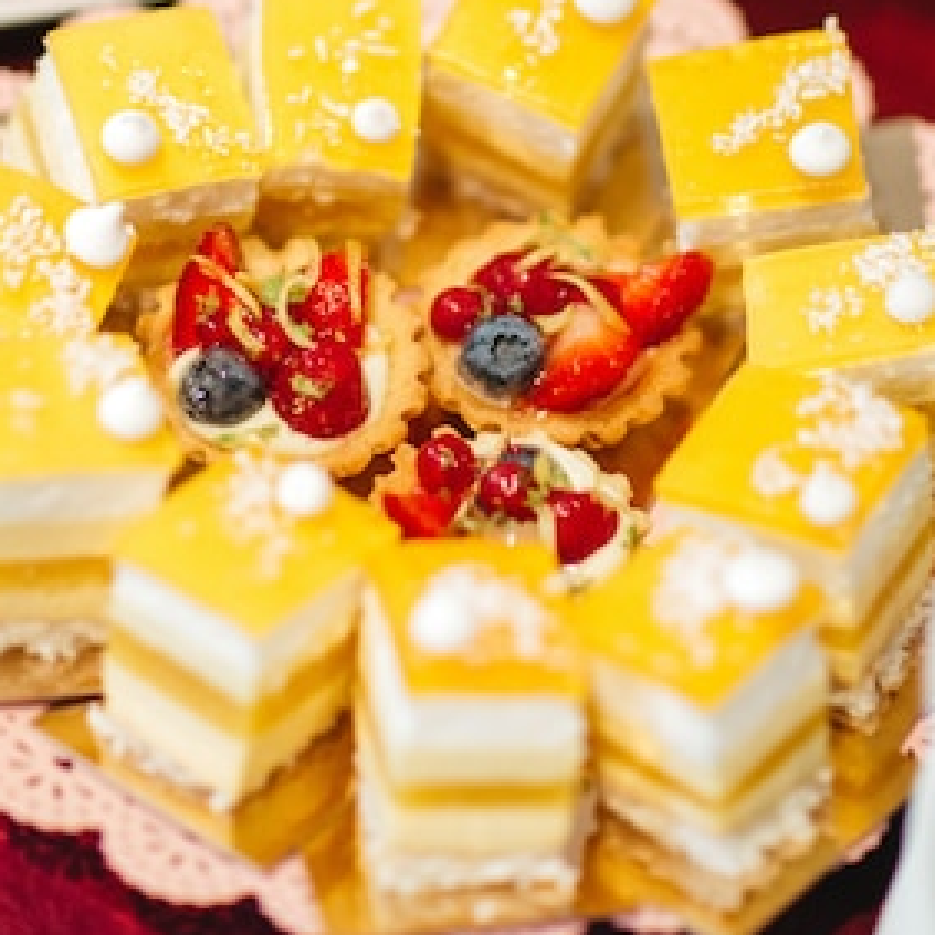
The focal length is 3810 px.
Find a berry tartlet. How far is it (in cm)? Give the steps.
Location: (558, 329)
Edge pixels: (426, 329), (694, 329)
Size in pixels = 694 - 426 = 268 px
Actual size ≈ 5.5 cm
Depth = focal length · actual size / size in pixels = 3810 · 5.5 / 268 = 78.2 cm
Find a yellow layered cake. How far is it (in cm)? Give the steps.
Location: (707, 711)
Edge pixels: (687, 528), (734, 906)
Size in pixels = √((734 - 687)² + (906 - 528)²) = 381 px
Actual size ≈ 7.1 cm
Depth = focal length · actual size / size in pixels = 3810 · 7.1 / 381 = 71.0 cm
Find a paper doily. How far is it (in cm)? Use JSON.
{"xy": [124, 817], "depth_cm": 73.1}
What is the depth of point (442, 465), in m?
0.76
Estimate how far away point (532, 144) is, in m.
0.81
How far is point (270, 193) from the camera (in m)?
0.81
